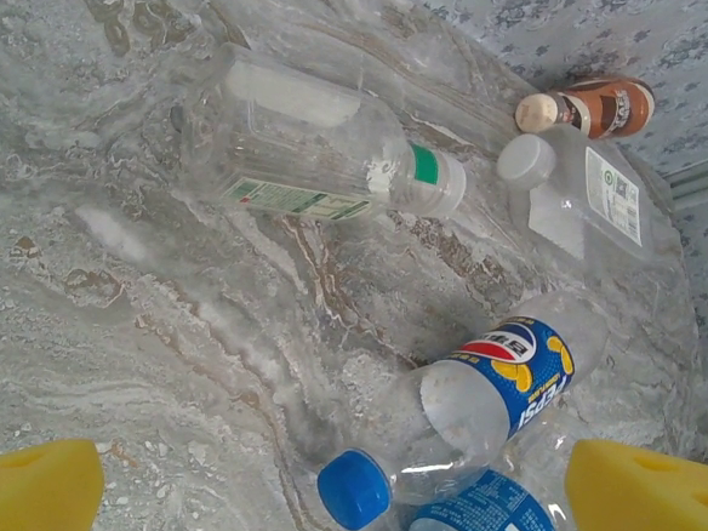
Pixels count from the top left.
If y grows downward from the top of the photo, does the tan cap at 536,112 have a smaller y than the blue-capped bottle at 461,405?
yes
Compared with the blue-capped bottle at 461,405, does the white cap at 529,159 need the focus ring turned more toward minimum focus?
no
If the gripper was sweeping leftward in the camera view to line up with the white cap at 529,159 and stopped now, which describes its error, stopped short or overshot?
overshot
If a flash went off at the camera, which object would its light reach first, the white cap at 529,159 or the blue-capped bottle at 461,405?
the blue-capped bottle
